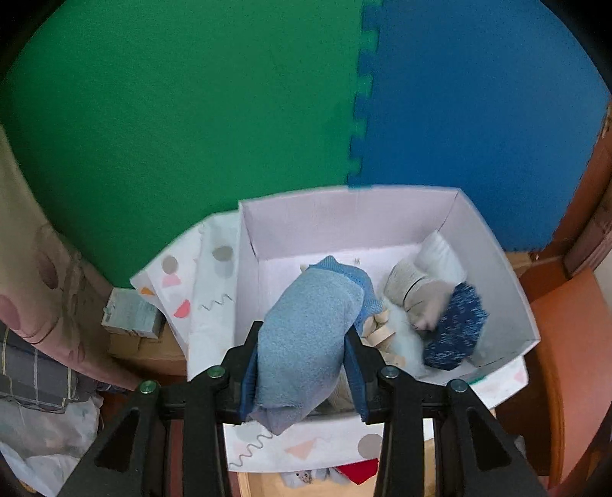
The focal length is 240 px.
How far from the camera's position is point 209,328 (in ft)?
0.916

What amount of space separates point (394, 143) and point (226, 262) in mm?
332

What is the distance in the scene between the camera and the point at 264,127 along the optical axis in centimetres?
30.2

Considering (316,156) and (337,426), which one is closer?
(337,426)

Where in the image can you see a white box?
[249,283]

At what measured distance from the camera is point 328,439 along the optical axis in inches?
8.00

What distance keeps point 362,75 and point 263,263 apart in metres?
0.309

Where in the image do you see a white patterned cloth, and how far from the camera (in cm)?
[199, 290], 30.5 cm

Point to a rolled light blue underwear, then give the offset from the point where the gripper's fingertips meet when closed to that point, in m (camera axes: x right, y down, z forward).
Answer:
(306, 336), offset (0.002, -0.003, -0.033)

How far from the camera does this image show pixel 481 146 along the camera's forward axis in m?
0.322

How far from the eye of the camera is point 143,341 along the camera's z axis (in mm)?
485

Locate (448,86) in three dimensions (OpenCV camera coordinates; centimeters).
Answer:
(23.0, -27.9, 23.6)

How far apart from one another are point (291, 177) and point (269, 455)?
0.403m

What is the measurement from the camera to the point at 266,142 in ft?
1.062

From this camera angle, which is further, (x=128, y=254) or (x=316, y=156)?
(x=128, y=254)

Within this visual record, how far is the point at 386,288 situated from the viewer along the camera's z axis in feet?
0.913

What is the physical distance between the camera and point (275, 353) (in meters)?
0.092

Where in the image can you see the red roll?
(357, 473)

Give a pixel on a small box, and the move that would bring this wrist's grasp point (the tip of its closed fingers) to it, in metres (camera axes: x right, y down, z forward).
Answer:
(132, 317), offset (-0.441, 0.105, 0.352)

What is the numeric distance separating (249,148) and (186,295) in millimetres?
263

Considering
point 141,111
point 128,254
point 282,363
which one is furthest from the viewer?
point 128,254

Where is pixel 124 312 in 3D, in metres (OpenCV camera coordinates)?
(-0.474, 0.130, 0.484)
